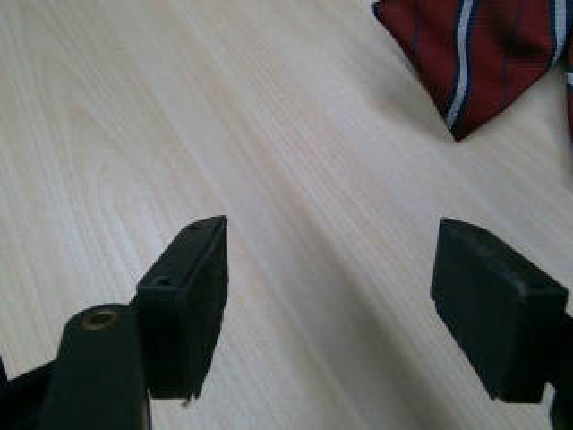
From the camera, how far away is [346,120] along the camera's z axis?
6.48 inches

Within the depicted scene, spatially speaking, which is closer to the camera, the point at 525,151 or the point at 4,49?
the point at 525,151

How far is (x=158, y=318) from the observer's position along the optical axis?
0.225ft

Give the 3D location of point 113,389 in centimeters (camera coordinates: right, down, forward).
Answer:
(-2.3, 2.3, 5.2)

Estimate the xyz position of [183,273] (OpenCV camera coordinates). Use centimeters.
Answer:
(-1.9, 1.1, 7.3)

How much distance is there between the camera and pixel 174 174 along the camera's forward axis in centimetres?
17.0

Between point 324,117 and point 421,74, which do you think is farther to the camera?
point 324,117

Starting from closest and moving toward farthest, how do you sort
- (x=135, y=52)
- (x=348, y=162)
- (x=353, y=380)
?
(x=353, y=380), (x=348, y=162), (x=135, y=52)

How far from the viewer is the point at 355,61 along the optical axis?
0.567 feet

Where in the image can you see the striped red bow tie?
[539, 61]

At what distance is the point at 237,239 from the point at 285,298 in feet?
0.101

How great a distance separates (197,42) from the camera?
0.624 feet

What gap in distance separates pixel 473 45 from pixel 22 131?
8.12 inches

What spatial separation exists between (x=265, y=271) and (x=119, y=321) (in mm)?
87

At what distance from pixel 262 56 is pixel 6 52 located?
142 mm

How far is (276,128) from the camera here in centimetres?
16.9

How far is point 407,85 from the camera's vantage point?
0.165 metres

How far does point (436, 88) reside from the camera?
14.5 cm
